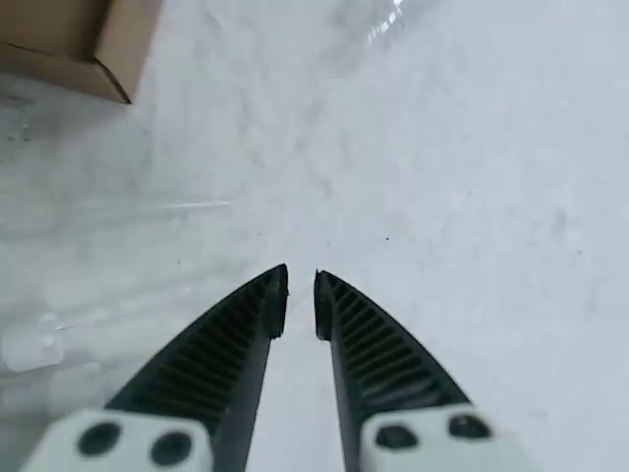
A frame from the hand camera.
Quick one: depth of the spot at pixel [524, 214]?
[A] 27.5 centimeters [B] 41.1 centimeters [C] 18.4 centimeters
[A]
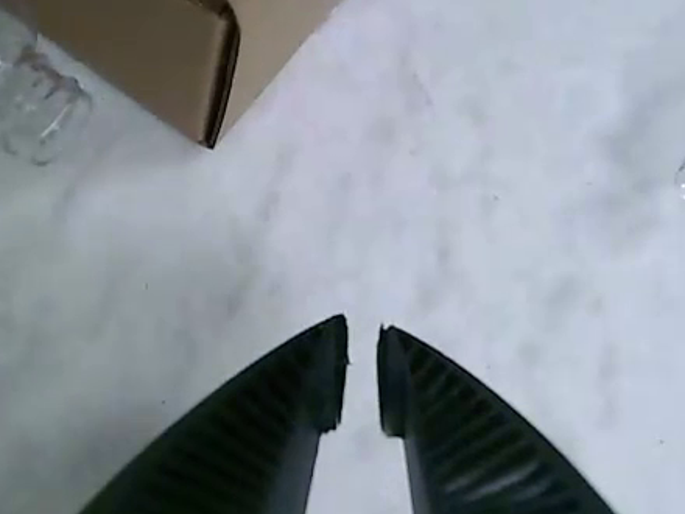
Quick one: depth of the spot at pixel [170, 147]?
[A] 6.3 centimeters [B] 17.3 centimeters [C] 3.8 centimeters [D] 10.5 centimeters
[B]
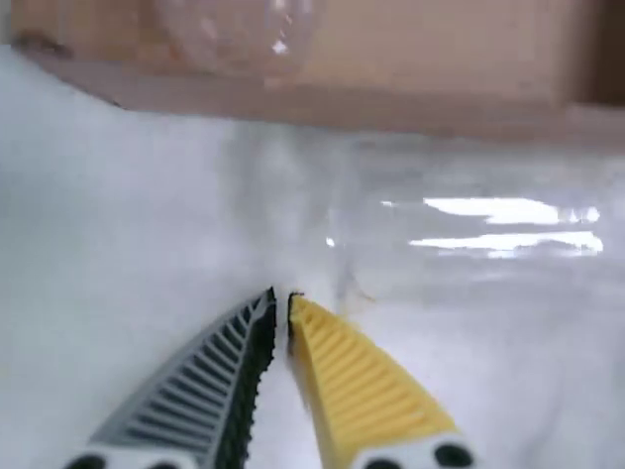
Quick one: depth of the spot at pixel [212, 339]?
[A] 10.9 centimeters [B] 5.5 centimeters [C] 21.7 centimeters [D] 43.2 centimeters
[A]
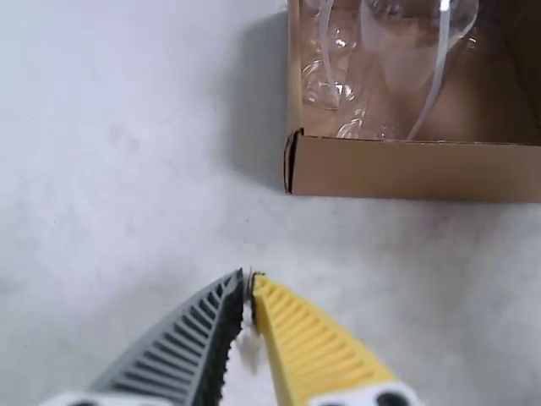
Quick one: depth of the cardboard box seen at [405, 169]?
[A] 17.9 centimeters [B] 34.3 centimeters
[A]
